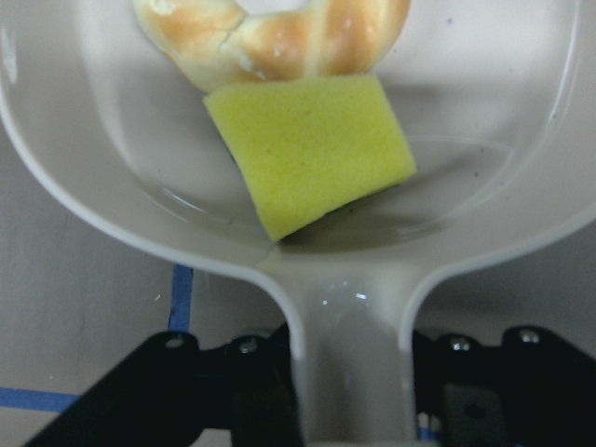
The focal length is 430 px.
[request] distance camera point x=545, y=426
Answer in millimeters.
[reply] around 95 mm
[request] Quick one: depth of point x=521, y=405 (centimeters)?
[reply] around 10.0 cm
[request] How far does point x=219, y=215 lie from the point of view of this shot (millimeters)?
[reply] around 166 mm
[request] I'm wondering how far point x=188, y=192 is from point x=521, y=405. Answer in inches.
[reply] around 5.1 in
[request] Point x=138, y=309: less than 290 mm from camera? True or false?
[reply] true
